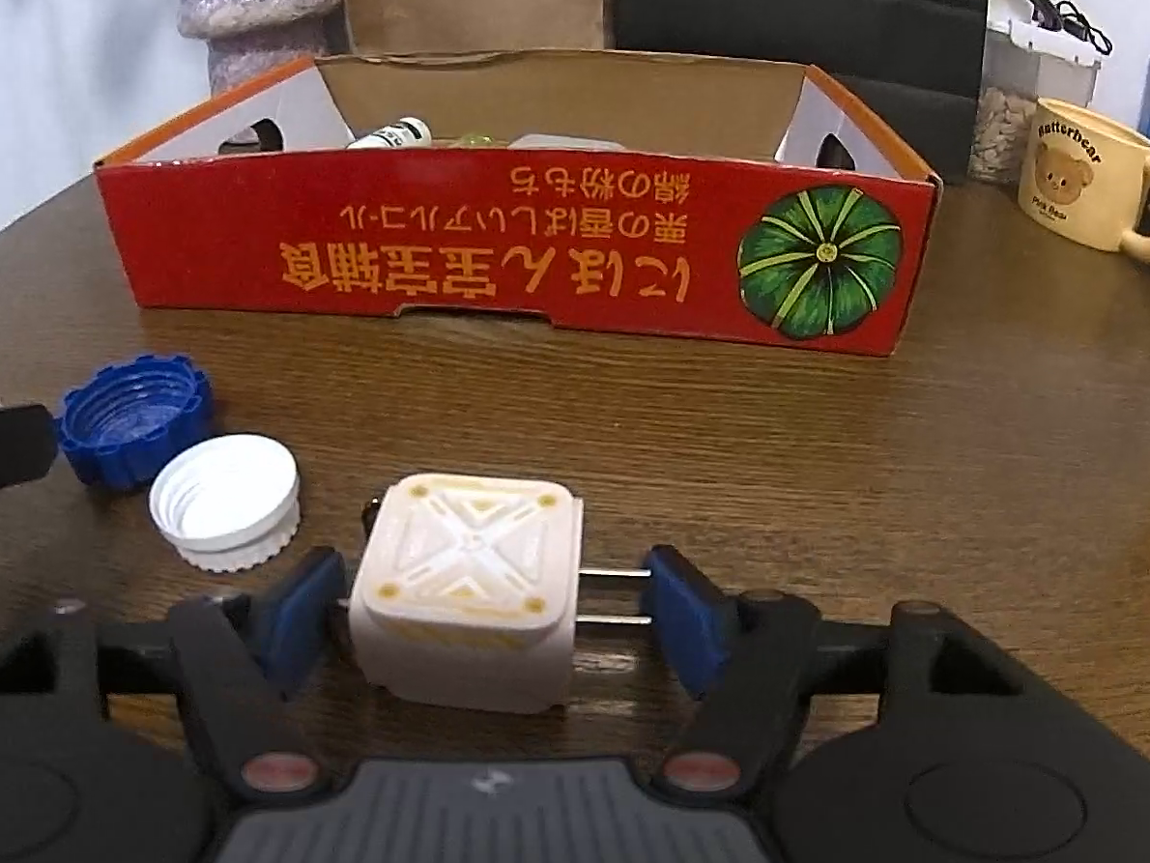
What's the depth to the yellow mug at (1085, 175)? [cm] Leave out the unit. 31.7
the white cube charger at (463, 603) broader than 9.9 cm no
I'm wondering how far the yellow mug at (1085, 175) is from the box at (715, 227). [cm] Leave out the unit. 31.6
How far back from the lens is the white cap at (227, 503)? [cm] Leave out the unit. 17.4
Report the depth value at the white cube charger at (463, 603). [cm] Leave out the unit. 12.7
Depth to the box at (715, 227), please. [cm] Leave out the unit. 22.7
